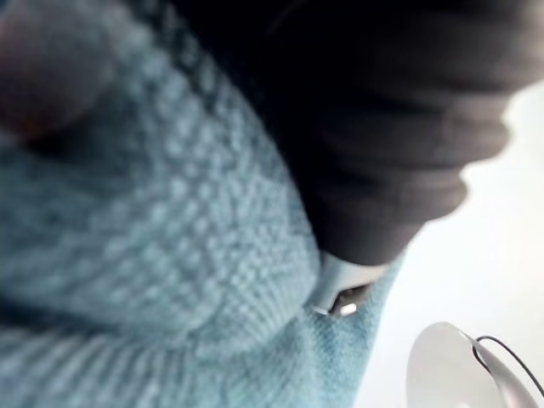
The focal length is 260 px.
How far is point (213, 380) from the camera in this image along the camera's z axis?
0.05 meters

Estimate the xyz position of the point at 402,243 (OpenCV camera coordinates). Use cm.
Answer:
(3.6, 0.9, 7.6)

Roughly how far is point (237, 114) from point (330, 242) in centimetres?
4.3

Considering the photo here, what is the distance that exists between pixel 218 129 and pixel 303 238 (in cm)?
3.4

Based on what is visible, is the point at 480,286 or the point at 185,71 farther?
the point at 480,286

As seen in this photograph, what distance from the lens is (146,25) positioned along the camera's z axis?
0.122 feet

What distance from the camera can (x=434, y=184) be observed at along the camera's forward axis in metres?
0.06

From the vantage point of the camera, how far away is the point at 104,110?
0.169 ft

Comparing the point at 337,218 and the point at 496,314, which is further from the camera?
the point at 496,314

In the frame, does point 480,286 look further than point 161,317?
Yes

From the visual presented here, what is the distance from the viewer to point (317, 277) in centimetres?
7.8

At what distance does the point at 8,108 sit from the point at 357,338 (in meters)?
0.11

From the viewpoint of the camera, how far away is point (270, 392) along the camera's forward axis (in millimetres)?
72

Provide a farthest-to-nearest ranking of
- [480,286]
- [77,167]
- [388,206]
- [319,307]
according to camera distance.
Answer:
[480,286] > [319,307] > [388,206] > [77,167]

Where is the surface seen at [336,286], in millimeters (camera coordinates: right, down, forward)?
(19, 24, 83)

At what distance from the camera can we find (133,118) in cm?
3.9

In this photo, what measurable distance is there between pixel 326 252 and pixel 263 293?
25 mm

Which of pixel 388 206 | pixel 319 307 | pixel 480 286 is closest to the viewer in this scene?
pixel 388 206

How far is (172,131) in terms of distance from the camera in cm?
4.1

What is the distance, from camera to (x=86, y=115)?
2.02 inches

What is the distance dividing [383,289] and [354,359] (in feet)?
0.09

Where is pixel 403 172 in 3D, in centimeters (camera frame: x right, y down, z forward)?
(2.9, -0.9, 6.1)
